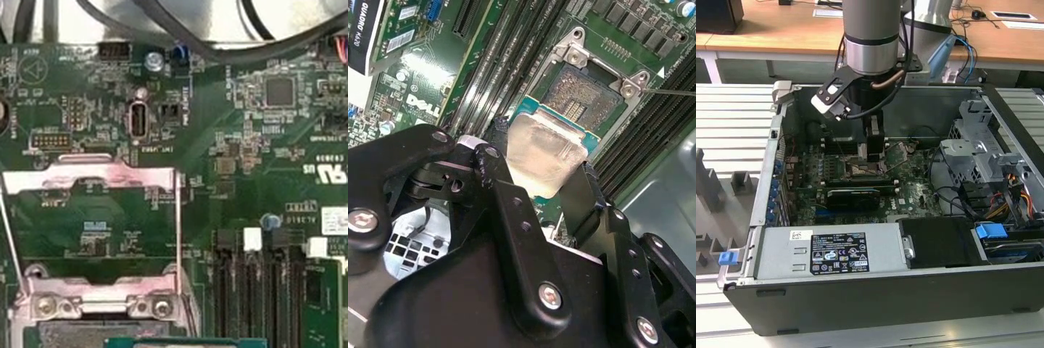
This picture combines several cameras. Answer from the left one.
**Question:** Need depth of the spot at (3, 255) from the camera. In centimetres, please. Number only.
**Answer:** 23.1

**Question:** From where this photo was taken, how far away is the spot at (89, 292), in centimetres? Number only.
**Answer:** 22.4

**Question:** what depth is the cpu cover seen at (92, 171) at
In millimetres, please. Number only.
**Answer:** 234

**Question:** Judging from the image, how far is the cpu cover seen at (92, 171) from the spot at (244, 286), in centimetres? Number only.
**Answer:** 7.6

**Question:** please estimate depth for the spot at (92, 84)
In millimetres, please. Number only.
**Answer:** 239

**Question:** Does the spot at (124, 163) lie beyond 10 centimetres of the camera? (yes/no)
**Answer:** Yes.

